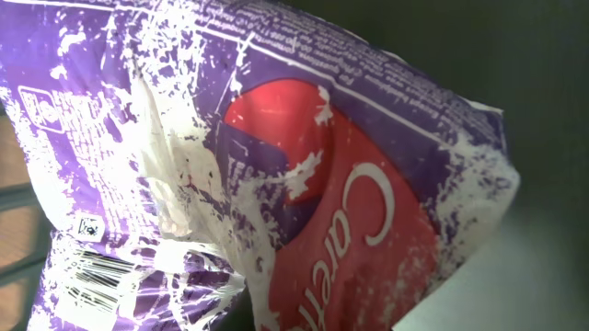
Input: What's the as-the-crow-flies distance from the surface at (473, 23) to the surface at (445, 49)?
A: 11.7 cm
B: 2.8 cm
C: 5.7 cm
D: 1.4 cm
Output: D
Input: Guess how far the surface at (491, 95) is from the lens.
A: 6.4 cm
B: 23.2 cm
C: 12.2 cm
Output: C
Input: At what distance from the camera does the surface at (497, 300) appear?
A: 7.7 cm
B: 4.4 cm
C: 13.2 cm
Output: C
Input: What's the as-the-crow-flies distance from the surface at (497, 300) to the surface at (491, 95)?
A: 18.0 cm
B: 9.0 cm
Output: B
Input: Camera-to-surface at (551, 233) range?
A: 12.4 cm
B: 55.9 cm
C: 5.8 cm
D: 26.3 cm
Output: A
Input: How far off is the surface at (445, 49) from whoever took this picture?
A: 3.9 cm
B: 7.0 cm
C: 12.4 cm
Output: C
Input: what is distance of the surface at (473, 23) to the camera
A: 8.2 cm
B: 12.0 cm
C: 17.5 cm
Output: B
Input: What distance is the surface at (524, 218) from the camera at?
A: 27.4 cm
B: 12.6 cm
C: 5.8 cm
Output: B
